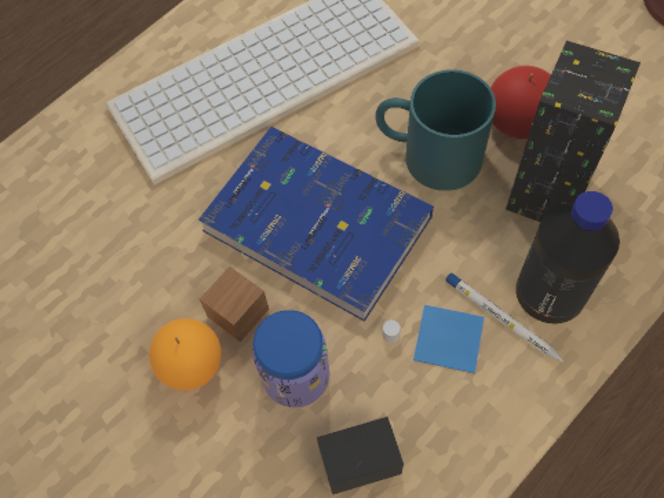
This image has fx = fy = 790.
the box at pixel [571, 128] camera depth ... 0.704 m
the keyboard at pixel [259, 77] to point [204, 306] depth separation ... 0.152 m
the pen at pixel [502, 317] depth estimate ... 0.790 m
